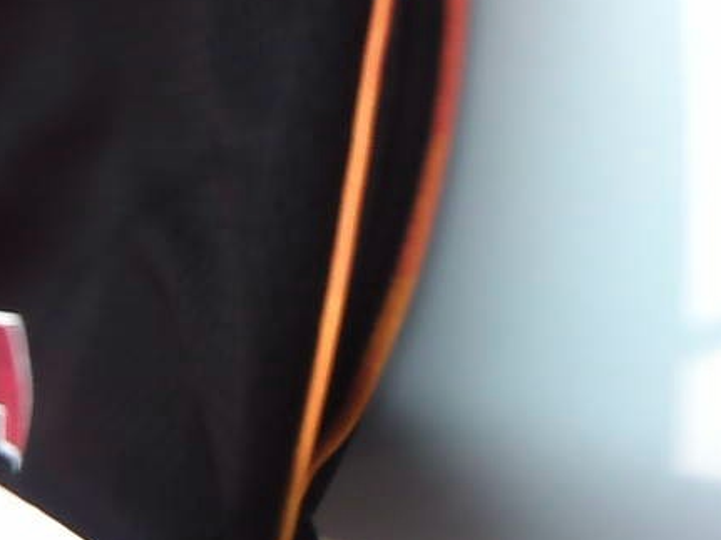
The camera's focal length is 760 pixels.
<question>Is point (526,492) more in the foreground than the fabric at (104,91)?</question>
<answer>Yes</answer>
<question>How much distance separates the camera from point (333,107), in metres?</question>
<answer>Looks like 0.12 m.</answer>
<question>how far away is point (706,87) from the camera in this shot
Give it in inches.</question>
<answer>Maybe 4 in.</answer>
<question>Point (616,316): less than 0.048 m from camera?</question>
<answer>No</answer>
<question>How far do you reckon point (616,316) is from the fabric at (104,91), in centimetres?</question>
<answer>Close to 11 cm.</answer>
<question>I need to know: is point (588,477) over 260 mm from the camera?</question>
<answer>No</answer>
